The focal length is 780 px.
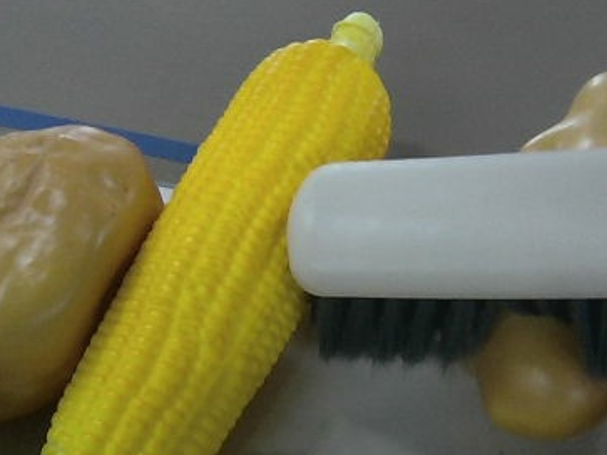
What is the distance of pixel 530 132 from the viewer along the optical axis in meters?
0.313

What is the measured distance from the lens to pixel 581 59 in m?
0.344

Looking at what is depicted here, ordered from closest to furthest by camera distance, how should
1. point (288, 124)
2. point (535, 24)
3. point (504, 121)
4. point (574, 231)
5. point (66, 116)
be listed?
point (574, 231)
point (288, 124)
point (66, 116)
point (504, 121)
point (535, 24)

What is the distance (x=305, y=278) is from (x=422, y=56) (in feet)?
0.610

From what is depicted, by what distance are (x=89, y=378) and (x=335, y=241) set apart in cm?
6.7

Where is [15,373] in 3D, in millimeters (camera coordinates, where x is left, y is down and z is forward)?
(70, 35, 183)

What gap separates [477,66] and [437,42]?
0.020m

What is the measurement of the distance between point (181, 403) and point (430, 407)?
0.087 metres

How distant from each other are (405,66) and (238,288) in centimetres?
17.3

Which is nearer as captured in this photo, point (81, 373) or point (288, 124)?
point (81, 373)

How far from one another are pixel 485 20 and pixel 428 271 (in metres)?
0.219

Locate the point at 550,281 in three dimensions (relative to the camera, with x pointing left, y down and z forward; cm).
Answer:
(-5.0, 1.1, 16.1)

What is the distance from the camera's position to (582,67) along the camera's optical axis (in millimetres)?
341

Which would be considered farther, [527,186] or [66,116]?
[66,116]

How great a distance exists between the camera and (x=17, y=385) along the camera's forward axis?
0.185 metres

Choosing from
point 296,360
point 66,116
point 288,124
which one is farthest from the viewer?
point 66,116

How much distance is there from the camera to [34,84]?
11.78 inches

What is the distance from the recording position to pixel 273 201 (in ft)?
0.651

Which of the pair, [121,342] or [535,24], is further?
[535,24]

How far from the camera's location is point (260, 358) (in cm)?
18.9

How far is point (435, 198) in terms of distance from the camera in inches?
6.55

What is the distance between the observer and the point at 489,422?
0.758 feet

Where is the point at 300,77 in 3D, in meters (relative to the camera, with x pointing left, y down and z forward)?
(0.001, -0.043, 0.230)
